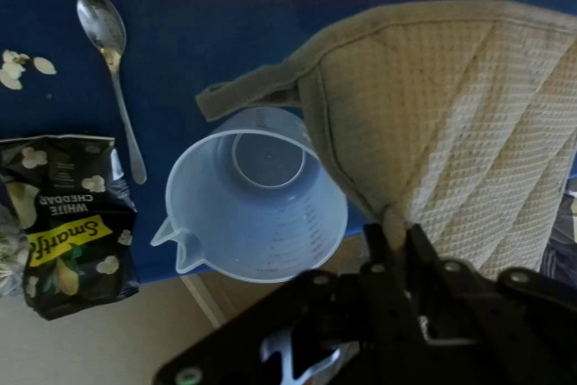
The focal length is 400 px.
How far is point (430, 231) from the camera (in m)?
0.18
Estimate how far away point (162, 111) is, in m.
0.39
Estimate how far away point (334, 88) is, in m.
0.16
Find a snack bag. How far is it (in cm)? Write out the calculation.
Pixel: (78, 221)
Endpoints: (47, 135), (94, 306)
Size in the image = √((94 - 47)² + (306 - 135)²) = 177 px
True size ≈ 16.5 cm
Distance = focal length · true size / size in the image = 400 · 16.5 / 177 = 37.3 cm
